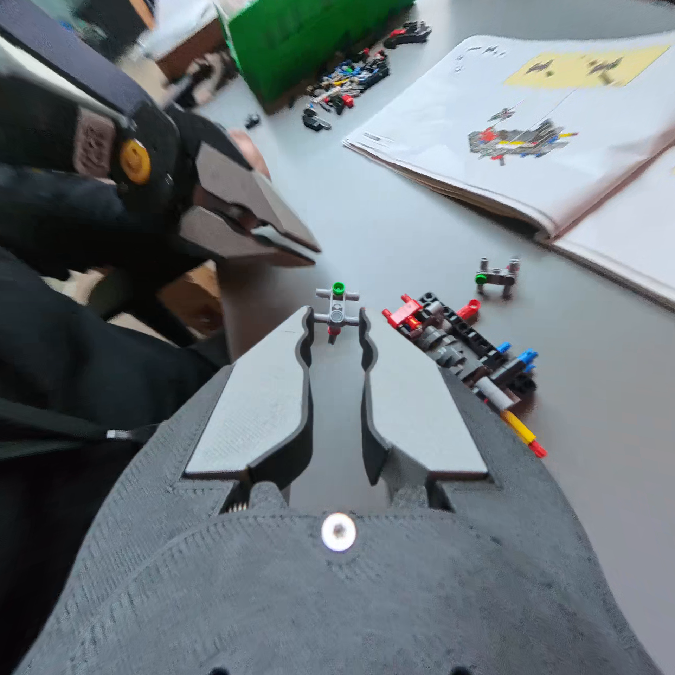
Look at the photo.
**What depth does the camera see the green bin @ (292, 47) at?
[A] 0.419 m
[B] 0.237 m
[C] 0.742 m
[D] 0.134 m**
A

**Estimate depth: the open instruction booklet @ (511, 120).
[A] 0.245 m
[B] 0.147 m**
A

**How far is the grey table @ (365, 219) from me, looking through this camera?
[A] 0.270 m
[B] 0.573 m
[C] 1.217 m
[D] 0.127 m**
A

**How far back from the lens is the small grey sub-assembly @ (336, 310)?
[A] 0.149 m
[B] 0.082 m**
A

